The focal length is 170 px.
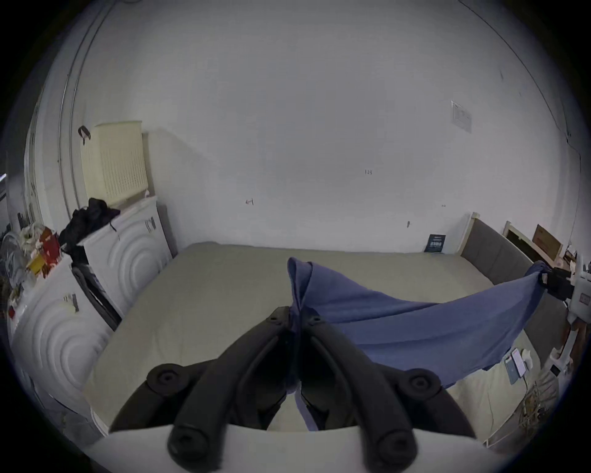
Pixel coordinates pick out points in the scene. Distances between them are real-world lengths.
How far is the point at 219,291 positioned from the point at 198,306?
0.120 meters

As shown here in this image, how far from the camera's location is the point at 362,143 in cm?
76.7

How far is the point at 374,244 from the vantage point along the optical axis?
3.399 feet

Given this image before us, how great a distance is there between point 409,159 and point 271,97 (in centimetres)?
79.6

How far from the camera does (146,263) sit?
74.6 centimetres

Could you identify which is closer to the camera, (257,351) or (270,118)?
(257,351)

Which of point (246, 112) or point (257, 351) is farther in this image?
point (246, 112)

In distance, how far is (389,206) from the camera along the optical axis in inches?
36.16

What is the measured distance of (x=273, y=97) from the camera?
672 millimetres

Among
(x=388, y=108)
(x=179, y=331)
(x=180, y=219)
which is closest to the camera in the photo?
(x=179, y=331)

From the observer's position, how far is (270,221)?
0.994 meters

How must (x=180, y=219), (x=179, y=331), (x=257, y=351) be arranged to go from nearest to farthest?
1. (x=257, y=351)
2. (x=179, y=331)
3. (x=180, y=219)

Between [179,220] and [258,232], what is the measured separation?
56.5cm

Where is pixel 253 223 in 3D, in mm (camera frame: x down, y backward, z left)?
(-83, -1001, 251)

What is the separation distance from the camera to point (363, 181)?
86.3 cm

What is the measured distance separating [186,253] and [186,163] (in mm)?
533

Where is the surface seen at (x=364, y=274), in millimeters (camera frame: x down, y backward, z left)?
(186, -821, -343)

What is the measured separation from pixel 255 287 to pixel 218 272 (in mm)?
225

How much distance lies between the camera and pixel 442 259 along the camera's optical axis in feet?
3.038

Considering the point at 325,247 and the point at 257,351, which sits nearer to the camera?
the point at 257,351

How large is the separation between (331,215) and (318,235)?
5.76 inches

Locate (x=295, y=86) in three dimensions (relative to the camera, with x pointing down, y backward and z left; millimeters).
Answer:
(-729, -641, 2)

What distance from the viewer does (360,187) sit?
87.9cm
